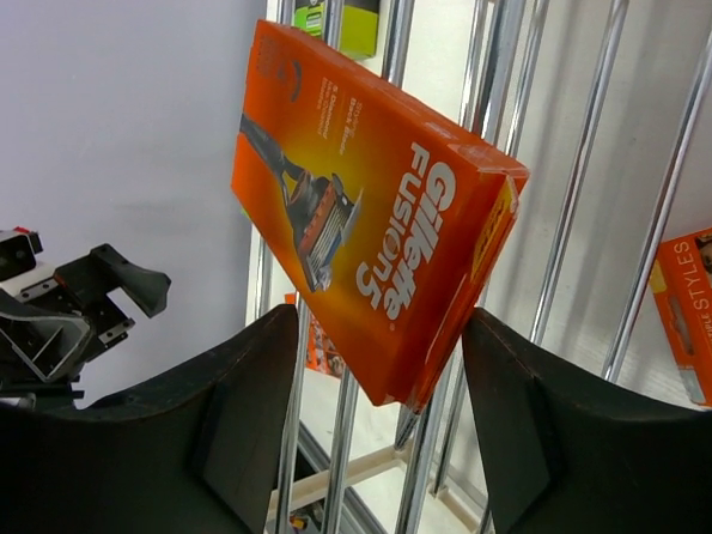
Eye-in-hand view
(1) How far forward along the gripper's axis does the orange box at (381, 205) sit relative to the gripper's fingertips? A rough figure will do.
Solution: 4 cm ahead.
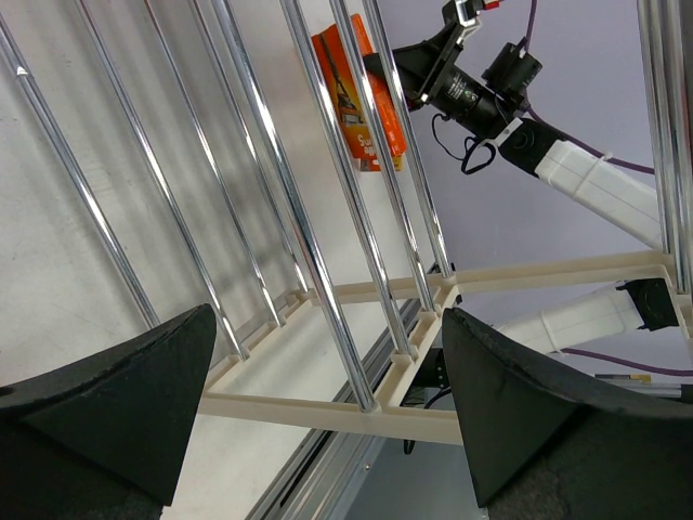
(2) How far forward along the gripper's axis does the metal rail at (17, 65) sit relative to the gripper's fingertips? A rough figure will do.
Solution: 18 cm ahead.
